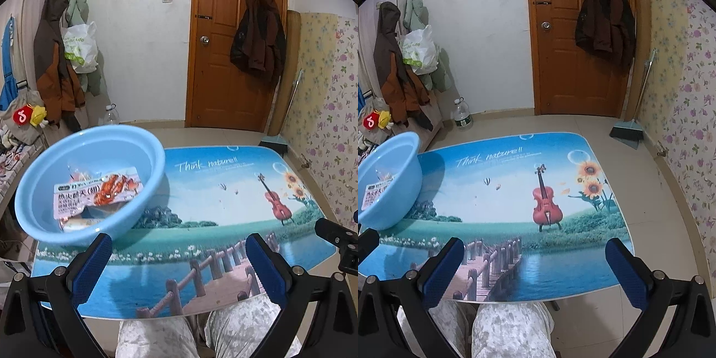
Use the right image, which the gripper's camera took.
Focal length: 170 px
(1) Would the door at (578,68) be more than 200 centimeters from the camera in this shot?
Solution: no
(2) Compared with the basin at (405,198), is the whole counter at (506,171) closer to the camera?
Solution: no
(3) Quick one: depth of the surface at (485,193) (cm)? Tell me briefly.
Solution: The surface at (485,193) sits 29.6 centimeters from the camera.
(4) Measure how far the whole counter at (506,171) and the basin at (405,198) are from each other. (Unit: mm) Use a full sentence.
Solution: Taking depth into account, the whole counter at (506,171) and the basin at (405,198) are 209 millimeters apart.
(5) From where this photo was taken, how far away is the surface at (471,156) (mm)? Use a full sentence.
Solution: The distance from the camera to the surface at (471,156) is 375 millimeters.
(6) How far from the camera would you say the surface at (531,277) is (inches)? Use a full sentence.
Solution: The z-distance from the camera to the surface at (531,277) is 7.7 inches.
